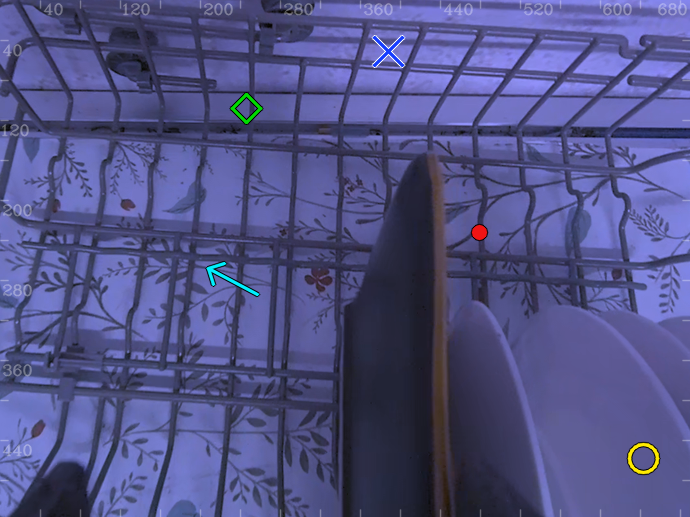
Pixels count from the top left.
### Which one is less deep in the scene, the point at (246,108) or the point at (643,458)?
the point at (643,458)

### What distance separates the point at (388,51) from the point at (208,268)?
16.1 centimetres

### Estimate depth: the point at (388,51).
31.9 centimetres

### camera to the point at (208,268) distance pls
32.0 centimetres

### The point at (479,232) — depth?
34.7 centimetres

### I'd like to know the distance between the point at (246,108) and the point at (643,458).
26.7 centimetres

